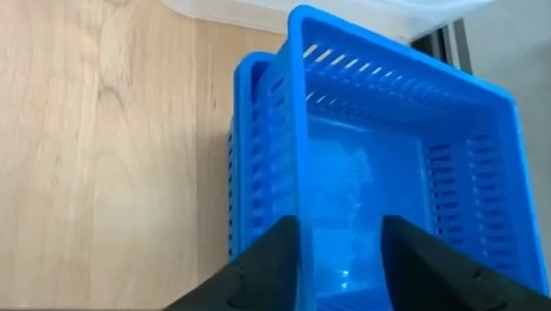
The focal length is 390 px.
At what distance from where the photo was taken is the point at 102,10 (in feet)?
0.651

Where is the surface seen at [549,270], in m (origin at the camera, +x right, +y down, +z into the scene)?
(1.091, 0.457, 1.479)

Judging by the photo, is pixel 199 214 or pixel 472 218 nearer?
pixel 199 214

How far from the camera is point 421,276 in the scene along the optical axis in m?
0.075

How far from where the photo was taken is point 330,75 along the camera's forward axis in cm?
17.2

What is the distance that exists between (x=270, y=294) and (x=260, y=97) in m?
0.094

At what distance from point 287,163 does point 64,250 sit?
0.108 metres

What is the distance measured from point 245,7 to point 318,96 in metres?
0.066

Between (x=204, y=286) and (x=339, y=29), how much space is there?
107mm

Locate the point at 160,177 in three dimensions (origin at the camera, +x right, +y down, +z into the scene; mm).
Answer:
(-54, 11, 189)

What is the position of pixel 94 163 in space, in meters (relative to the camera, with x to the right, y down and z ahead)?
(-0.080, 0.004, 0.179)

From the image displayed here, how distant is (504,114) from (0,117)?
0.239 metres

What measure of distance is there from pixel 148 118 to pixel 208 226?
59mm

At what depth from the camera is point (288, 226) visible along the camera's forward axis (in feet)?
0.311

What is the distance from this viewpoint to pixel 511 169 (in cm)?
20.0

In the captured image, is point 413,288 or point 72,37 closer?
point 413,288

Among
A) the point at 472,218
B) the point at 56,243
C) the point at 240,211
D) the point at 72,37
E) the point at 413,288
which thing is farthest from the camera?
the point at 472,218

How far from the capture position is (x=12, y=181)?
0.544 feet

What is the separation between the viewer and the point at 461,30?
161.7 centimetres

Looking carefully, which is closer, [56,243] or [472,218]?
[56,243]

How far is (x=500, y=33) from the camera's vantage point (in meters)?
1.733

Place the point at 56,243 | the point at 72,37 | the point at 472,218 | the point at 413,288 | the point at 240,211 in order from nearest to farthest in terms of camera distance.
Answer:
the point at 413,288
the point at 240,211
the point at 56,243
the point at 72,37
the point at 472,218

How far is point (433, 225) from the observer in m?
0.233
